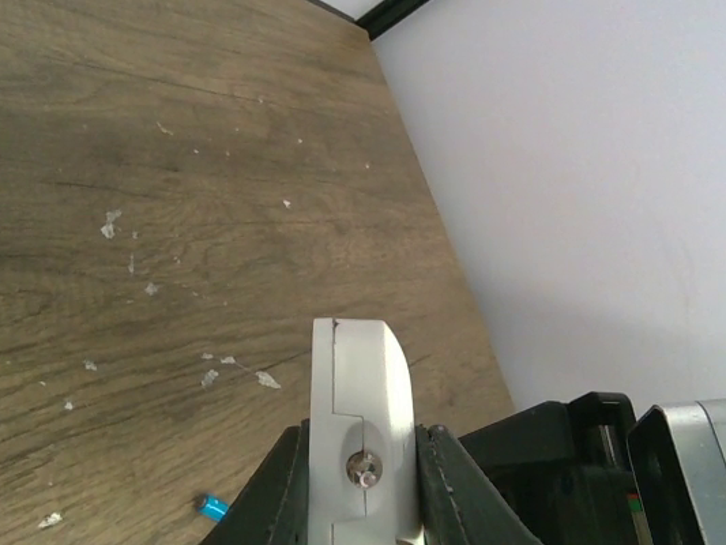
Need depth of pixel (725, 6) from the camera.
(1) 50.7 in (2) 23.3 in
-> (2) 23.3 in
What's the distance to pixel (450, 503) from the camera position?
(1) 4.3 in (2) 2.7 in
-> (2) 2.7 in
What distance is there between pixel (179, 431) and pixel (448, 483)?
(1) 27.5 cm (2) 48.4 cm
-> (1) 27.5 cm
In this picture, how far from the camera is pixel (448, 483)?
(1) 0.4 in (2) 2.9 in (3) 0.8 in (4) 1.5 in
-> (2) 2.9 in
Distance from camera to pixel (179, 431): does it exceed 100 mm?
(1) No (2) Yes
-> (2) Yes
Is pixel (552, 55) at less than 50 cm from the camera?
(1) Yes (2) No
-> (2) No
